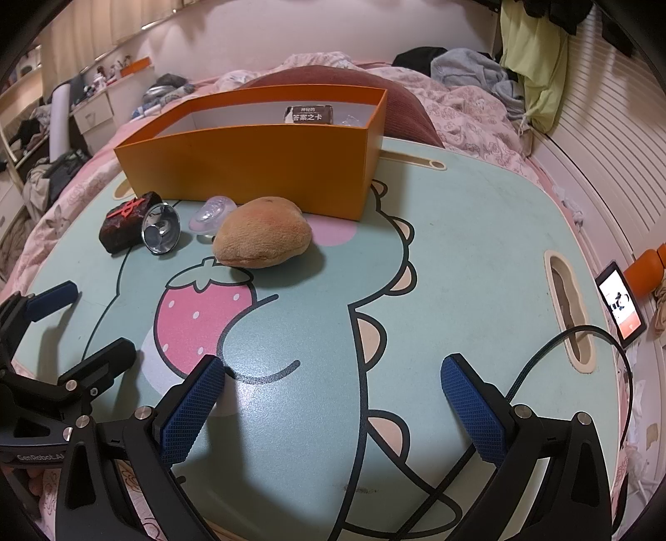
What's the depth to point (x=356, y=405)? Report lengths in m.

around 0.103 metres

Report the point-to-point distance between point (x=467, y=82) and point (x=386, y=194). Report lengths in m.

around 0.971 metres

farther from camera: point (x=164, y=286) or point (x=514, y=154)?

point (x=514, y=154)

